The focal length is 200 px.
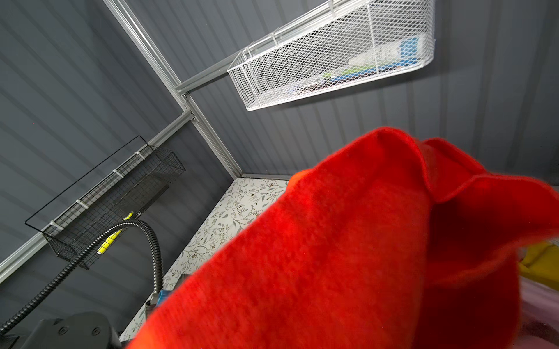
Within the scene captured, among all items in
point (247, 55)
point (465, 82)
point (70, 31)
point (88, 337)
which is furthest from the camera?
point (70, 31)

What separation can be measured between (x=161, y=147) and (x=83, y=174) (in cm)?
24.5

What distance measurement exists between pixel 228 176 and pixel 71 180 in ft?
1.91

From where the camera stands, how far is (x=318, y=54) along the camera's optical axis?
15.72 inches

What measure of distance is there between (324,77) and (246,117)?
394mm

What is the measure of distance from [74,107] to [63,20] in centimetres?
23.3

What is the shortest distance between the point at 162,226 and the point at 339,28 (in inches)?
33.03

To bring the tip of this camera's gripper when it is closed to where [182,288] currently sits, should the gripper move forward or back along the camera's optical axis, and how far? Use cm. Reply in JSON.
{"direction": "back", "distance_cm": 2.7}

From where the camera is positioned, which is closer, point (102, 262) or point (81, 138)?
point (81, 138)

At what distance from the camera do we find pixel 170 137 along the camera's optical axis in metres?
0.80

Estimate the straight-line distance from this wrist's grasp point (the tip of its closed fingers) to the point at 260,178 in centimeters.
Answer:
83.0

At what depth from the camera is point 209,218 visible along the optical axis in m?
0.88

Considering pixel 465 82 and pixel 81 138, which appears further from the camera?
pixel 81 138

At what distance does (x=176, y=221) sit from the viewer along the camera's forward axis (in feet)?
2.73

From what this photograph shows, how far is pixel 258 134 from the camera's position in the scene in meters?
0.78

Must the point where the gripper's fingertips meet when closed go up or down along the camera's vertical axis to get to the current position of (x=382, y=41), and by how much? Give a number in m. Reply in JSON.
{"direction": "up", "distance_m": 0.239}

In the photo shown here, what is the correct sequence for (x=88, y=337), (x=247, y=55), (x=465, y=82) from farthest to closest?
1. (x=247, y=55)
2. (x=465, y=82)
3. (x=88, y=337)

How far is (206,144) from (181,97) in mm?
215

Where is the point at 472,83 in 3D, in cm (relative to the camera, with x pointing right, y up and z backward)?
(38.2, 15.2, -37.0)

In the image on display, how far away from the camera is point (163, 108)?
31.08 inches

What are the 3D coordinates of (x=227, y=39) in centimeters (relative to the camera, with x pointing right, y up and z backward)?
(-12.2, 35.0, -55.9)

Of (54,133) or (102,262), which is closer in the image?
(54,133)

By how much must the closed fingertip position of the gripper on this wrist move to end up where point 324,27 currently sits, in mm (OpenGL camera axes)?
(103, 301, -274)

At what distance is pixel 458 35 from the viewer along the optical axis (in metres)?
0.34

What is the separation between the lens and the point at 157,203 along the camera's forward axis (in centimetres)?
77.5

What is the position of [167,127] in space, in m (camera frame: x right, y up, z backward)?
(-0.407, 0.160, -0.782)

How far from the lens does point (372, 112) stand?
1.637 ft
